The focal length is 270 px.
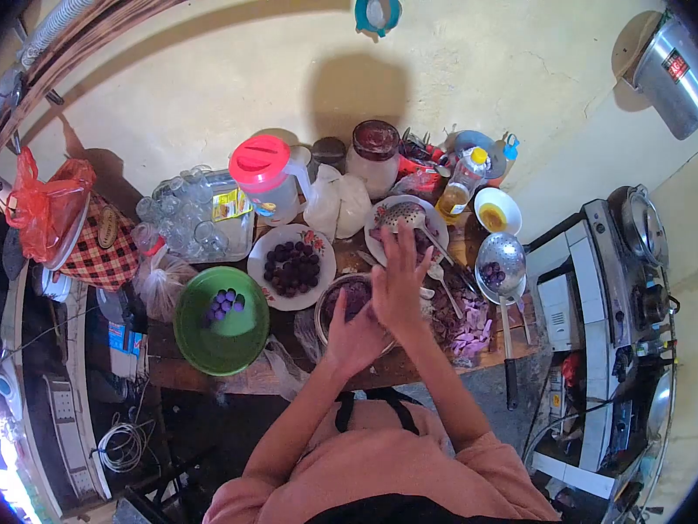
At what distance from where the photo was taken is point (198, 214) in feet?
2.233

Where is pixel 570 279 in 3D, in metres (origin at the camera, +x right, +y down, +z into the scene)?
(1.234, 0.094, 1.118)

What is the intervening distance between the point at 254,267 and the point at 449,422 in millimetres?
533

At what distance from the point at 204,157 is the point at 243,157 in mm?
261

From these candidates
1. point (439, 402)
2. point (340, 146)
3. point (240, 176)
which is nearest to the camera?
point (439, 402)

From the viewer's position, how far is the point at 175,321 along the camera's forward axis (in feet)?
1.698

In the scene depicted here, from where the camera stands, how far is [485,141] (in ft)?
1.980

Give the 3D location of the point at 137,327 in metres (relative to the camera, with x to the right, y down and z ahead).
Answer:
(-0.621, 0.192, 0.592)

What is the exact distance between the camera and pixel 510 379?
0.465 m

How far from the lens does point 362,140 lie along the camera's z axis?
0.536 metres

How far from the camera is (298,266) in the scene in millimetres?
626

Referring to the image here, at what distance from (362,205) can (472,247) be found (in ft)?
1.078

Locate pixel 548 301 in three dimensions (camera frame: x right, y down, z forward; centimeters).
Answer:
(126.3, 24.7, 134.6)

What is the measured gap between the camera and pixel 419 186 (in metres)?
0.685

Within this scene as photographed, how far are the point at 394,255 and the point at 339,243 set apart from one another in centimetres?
32.7

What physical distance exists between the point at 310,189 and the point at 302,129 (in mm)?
187

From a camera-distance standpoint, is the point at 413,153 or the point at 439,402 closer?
the point at 439,402

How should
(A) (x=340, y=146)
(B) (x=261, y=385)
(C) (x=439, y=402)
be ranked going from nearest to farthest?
(C) (x=439, y=402) → (B) (x=261, y=385) → (A) (x=340, y=146)

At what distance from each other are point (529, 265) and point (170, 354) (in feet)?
6.175

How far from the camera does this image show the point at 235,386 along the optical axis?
542 millimetres

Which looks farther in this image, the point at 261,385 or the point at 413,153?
the point at 413,153

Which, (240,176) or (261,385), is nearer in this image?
(240,176)

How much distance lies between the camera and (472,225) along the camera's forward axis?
0.690 m
